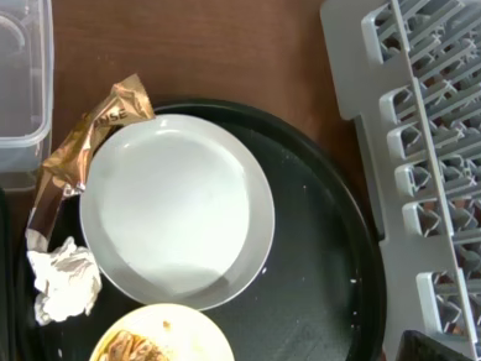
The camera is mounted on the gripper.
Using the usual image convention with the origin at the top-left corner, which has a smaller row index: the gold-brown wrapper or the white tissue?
the gold-brown wrapper

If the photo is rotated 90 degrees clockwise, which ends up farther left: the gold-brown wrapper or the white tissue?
the white tissue

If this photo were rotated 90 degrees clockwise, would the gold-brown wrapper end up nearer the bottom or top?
top

